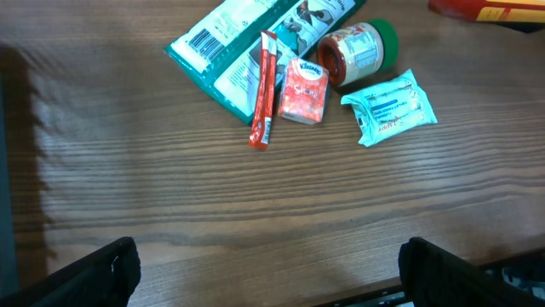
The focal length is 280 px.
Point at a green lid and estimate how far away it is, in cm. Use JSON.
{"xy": [381, 25], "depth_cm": 34.1}
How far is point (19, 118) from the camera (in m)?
0.310
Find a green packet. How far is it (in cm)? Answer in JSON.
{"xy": [215, 51], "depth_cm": 34.5}
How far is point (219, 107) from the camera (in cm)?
35.3
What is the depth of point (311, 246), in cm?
34.8
